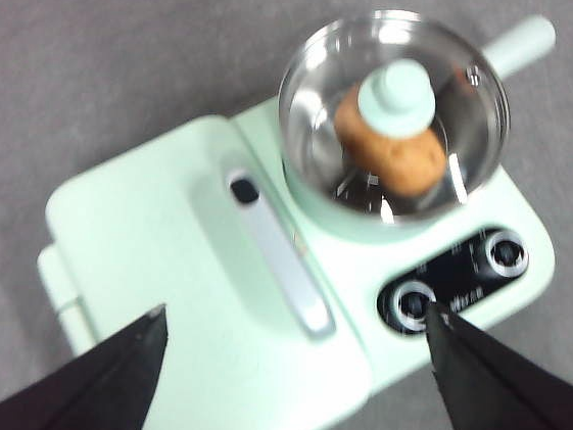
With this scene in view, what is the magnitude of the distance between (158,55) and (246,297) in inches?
11.55

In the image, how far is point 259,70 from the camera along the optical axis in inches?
19.08

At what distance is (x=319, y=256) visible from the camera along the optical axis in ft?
1.248

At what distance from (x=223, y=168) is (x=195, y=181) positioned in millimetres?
24

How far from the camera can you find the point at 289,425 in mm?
322

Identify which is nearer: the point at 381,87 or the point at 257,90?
the point at 381,87

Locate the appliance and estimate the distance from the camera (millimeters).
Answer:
[220, 300], 340 millimeters

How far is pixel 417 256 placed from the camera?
37.9 centimetres

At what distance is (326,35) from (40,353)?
0.364 metres

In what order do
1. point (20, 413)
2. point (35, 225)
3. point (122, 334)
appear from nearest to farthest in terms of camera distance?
1. point (20, 413)
2. point (122, 334)
3. point (35, 225)

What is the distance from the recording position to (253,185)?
321mm

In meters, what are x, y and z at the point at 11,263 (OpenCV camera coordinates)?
(-0.255, 0.045, 0.441)

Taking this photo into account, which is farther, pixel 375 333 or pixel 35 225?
pixel 35 225

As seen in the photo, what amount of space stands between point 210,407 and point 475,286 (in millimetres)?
222

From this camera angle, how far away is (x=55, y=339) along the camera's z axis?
1.389ft

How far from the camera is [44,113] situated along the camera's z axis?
47.7 centimetres

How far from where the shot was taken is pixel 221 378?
0.329 metres

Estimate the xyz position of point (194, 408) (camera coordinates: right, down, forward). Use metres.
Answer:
(-0.063, 0.133, 0.325)
